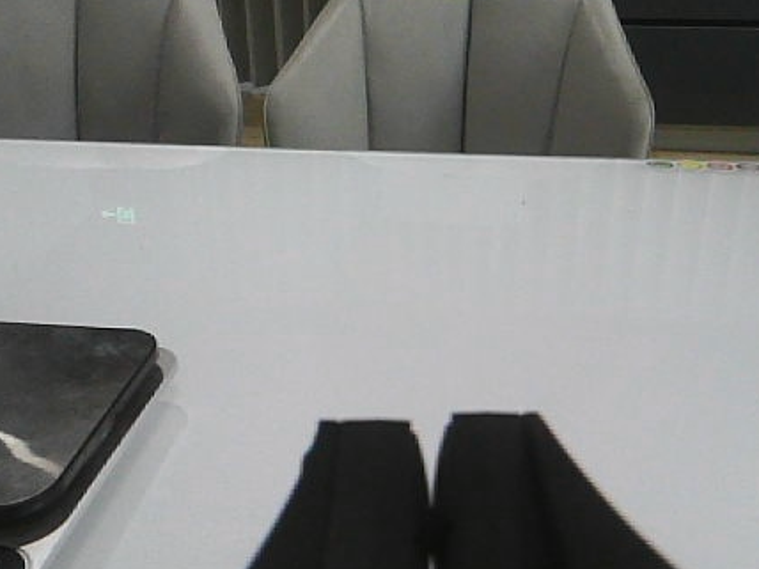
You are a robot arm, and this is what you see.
Moving straight along its axis, the tool tip reaches the level of the scale located at [0, 406] after twenty-five centimetres.
Measured against the claw, the scale located at [0, 406] lies left.
